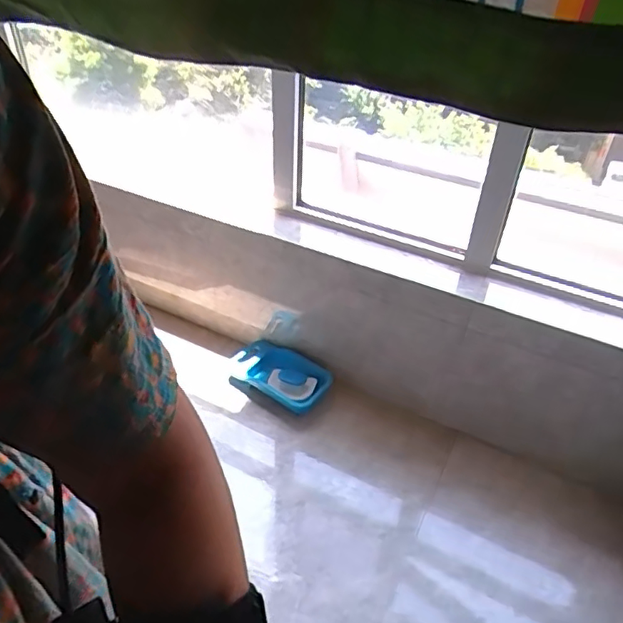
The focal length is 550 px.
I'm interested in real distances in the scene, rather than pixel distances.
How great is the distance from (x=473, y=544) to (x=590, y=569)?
0.27m

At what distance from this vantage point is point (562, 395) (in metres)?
1.36

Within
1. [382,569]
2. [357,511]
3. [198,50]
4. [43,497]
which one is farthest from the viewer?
[357,511]

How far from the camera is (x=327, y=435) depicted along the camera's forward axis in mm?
1566

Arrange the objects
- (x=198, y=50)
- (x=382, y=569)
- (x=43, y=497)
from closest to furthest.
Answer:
(x=198, y=50) → (x=43, y=497) → (x=382, y=569)

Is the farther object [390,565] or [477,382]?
[477,382]

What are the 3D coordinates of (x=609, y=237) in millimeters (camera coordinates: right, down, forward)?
(796, -198, 1445)

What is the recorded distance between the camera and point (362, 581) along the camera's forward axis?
1.25 m

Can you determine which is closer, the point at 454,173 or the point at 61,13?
the point at 61,13

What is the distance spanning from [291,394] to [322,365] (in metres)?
0.15

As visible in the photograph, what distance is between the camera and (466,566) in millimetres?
1309

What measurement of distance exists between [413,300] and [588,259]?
503 millimetres

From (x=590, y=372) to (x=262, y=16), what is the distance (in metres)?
1.25

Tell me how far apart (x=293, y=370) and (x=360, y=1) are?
4.674ft

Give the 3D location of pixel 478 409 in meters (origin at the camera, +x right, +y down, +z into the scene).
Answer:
(0.462, 0.272, 1.509)

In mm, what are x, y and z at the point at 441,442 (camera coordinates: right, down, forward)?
(367, 369, 1544)

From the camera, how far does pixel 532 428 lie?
4.738 feet

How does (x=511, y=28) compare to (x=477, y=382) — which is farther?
(x=477, y=382)

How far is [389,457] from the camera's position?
1.53 m

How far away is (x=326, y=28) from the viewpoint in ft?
0.97

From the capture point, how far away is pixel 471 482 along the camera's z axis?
1467 mm

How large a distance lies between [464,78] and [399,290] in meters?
1.17

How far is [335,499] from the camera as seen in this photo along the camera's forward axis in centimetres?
143.0
